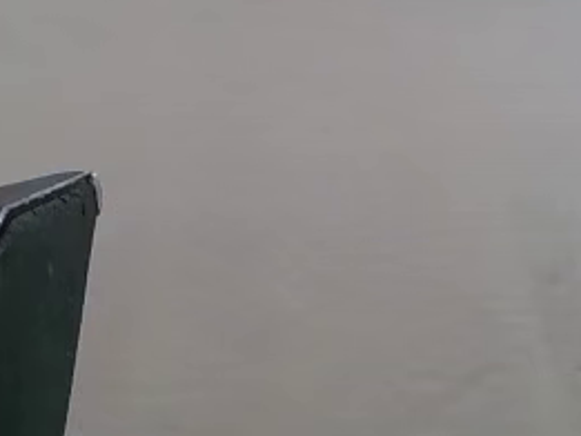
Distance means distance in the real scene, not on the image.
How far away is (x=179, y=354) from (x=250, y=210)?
0.107 ft

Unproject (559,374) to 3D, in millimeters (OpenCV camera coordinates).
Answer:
(43, 25, 140)

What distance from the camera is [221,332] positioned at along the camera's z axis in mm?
129

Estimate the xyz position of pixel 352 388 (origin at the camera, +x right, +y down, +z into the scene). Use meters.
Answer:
(0.009, 0.025, 0.131)

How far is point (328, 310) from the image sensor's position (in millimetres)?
138

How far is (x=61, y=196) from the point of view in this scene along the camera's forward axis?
0.294 ft

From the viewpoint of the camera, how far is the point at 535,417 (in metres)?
0.134

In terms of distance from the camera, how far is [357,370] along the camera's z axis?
5.22 inches

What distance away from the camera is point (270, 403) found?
124 millimetres

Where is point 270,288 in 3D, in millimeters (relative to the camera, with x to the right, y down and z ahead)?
(-3, 11, 137)

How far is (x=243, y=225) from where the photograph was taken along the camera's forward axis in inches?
5.68

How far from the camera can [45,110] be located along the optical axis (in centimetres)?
15.2

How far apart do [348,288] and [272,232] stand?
1.5cm

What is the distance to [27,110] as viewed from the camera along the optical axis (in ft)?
0.496
